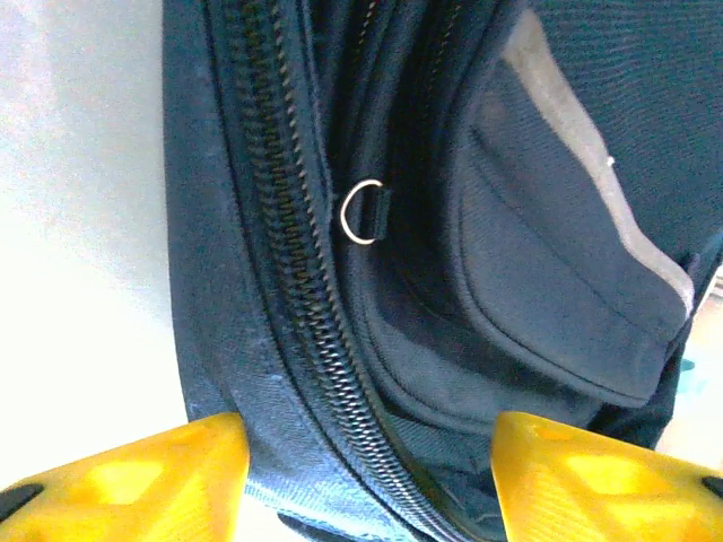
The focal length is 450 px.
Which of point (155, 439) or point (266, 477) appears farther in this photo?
point (266, 477)

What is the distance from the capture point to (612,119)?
0.491 ft

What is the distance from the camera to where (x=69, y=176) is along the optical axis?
10.6cm

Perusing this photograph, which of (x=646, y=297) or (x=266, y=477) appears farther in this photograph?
(x=646, y=297)

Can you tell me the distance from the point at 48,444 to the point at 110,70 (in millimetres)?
103

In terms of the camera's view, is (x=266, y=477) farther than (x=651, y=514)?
Yes

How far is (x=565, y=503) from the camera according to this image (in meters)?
0.060

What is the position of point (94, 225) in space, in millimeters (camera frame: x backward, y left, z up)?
(-113, 69, 12)

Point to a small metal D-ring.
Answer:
(364, 211)

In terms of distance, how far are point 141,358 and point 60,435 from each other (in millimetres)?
29

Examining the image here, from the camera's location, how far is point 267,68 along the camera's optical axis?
0.218 ft

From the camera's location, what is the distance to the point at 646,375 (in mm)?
222

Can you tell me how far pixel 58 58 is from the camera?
97 mm

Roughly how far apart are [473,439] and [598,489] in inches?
4.12

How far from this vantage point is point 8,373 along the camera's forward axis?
112 mm

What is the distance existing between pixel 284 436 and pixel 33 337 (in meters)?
0.070

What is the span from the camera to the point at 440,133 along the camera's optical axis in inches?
4.34

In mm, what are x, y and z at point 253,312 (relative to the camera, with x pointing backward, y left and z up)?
(-87, 21, -8)
